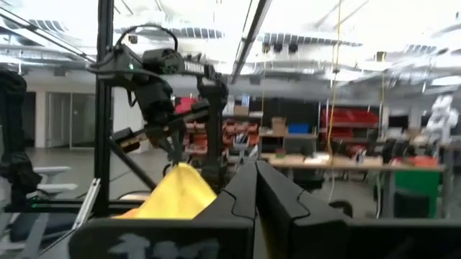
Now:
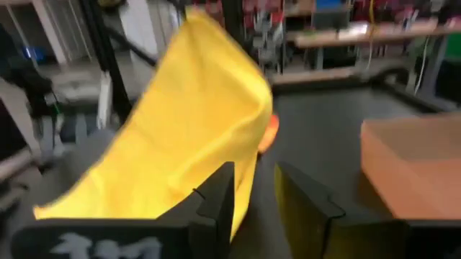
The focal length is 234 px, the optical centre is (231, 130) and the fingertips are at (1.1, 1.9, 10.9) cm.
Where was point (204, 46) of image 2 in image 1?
[186, 183]
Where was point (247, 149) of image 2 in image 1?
out of view
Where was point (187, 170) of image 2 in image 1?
out of view
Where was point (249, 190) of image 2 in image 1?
out of view
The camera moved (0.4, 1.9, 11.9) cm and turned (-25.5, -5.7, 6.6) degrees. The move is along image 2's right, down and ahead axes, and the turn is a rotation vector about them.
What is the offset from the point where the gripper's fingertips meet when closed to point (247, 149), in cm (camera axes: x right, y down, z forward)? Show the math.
Same point in image 1: out of view, so can't triangulate
Depth by eye ≈ 27.2 cm
Right of the camera = (x - centre x) · depth / focal length = (247 - 231) · 27.2 / 234 = 1.9 cm
Down from the camera = (y - centre y) · depth / focal length = (149 - 130) · 27.2 / 234 = 2.2 cm
Offset = (right, down, depth) - fingertips = (1.9, 2.2, 27.2) - (1.1, 1.9, 10.9) = (0.8, 0.3, 16.3) cm
Would closing now pinch that exact spot? no
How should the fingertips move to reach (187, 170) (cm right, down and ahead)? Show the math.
Same point in image 1: out of view, so can't triangulate
Depth by eye ≈ 30.2 cm
Right of the camera = (x - centre x) · depth / focal length = (187 - 231) · 30.2 / 234 = -5.7 cm
Down from the camera = (y - centre y) · depth / focal length = (170 - 130) · 30.2 / 234 = 5.2 cm
Offset = (right, down, depth) - fingertips = (-5.7, 5.2, 30.2) - (1.1, 1.9, 10.9) = (-6.8, 3.3, 19.3) cm
Would closing now pinch that exact spot? no
